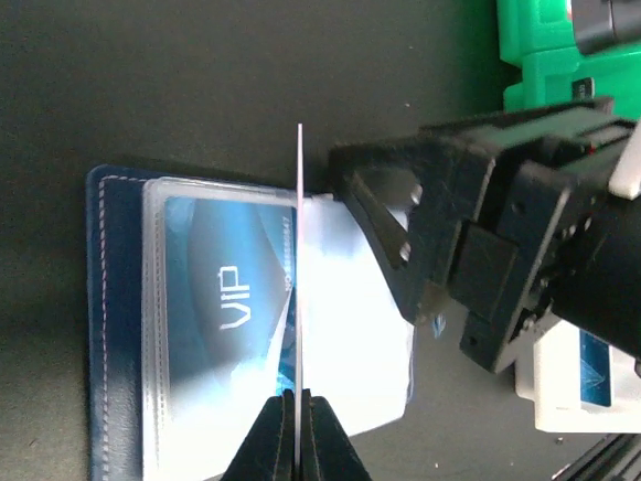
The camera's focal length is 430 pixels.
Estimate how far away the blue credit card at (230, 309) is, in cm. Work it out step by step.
Actual size ≈ 6.4 cm
Endpoints: (230, 201), (230, 392)
Size in pixels = 392 − 201 = 191 px
Distance = focal length × actual size ÷ size in pixels = 430 × 6.4 ÷ 191 = 14.4 cm
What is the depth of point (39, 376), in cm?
11.6
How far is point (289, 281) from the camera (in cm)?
15.9
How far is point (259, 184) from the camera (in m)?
0.165
